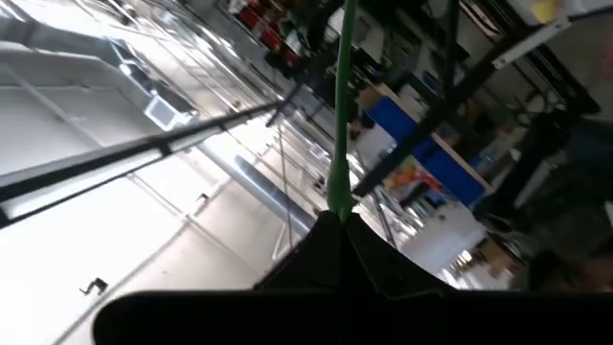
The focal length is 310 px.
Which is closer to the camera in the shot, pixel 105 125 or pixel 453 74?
pixel 453 74

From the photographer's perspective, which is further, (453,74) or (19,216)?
(19,216)

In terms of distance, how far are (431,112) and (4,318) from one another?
232.1 centimetres

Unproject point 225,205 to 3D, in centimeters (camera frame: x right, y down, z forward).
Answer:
(-96.7, 34.6, 354.7)

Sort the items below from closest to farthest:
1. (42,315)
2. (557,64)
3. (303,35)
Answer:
(303,35)
(557,64)
(42,315)

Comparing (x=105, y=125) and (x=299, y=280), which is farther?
(x=105, y=125)

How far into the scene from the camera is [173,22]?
5.228 meters

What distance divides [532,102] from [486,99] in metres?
0.396

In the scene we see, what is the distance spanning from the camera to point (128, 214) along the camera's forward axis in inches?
103.57

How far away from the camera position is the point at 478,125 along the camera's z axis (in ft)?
10.677

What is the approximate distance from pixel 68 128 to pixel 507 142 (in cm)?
402.5

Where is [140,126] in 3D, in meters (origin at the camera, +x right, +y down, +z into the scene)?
(-1.854, -0.526, 3.368)

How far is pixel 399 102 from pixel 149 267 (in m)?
2.373

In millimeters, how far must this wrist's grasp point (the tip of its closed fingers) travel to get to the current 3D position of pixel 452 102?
757

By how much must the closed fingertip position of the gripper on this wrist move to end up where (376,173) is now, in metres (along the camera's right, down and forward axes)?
(0.162, -0.022, 0.696)

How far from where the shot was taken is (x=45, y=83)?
2.895 m

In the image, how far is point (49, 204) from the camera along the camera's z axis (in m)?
1.306

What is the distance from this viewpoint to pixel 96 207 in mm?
2462

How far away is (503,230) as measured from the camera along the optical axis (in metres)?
0.686

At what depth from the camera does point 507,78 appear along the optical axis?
2842 mm

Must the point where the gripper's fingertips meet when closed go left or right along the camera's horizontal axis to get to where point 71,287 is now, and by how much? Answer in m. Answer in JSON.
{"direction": "left", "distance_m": 1.529}

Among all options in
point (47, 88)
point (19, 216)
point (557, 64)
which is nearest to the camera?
point (557, 64)

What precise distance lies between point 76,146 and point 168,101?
1017mm

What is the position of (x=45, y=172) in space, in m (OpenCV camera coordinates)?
(-1.160, -0.010, 1.345)

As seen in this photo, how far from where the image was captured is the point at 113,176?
1691 mm

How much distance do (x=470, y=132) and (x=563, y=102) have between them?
2.600 meters

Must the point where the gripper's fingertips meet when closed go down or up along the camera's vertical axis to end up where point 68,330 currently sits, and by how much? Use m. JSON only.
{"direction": "down", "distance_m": 0.888}
